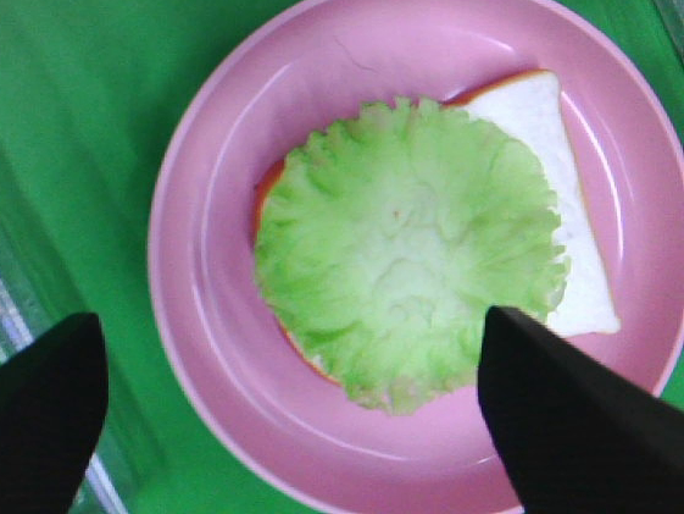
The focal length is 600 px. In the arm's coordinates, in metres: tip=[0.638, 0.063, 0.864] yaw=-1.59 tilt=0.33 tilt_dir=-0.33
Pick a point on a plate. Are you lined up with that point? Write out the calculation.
Plate: pixel (435, 34)
Spot straight below the gripper: (256, 265)
Gap right in the picture: about 0.071 m
Gap up in the picture: about 0.090 m
Picture right, in the arm's axes = (cos(yaw), sin(yaw)) = (cos(-1.59), sin(-1.59)) = (-0.019, -1.000)
Picture up, in the arm's axes = (-sin(yaw), cos(yaw)) = (1.000, -0.019)
Move = gap right * picture right + gap up * picture up = 0.071 * (-0.019, -1.000) + 0.090 * (1.000, -0.019) = (0.089, -0.073) m
Target = tip + move = (0.638, 0.063) + (0.089, -0.073) = (0.727, -0.010) m
Distance to move = sqrt(0.089^2 + (-0.073)^2) = 0.115 m
Lined up (within 0.02 m)? 0.115 >= 0.02, so no
